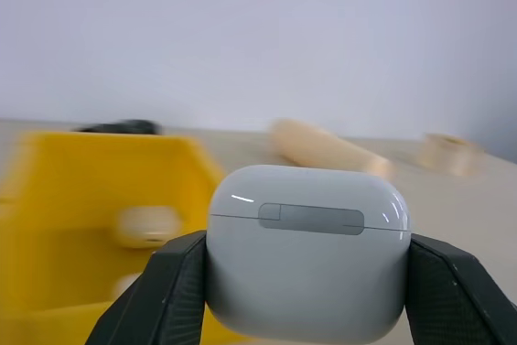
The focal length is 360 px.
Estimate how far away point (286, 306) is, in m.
0.089
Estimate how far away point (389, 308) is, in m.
0.089
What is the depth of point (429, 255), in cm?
8.2
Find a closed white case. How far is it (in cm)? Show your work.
Pixel: (306, 266)
Endpoints: (207, 247), (406, 263)
Size in the image = sqrt((406 - 207)**2 + (263 - 247)**2) = 200 px
True size ~ 5.0 cm
Distance from the camera = focal length * true size / size in the image = 360 * 5.0 / 200 = 9.0 cm
